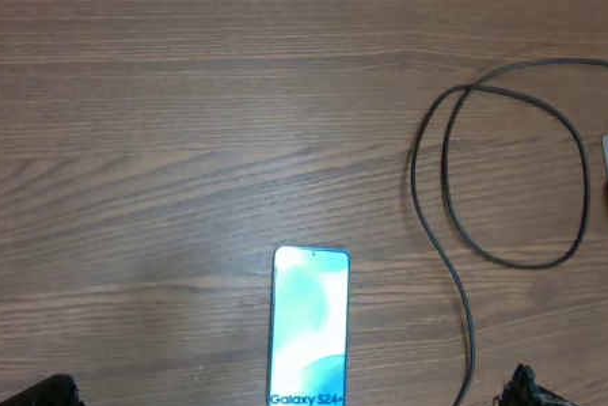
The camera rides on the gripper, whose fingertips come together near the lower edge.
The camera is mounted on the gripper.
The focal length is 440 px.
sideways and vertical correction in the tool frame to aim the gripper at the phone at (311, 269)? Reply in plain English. The gripper should go 1.3 centimetres to the right and 14.0 centimetres down.
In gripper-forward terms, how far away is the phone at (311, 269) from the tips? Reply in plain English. Around 30.7 centimetres to go.
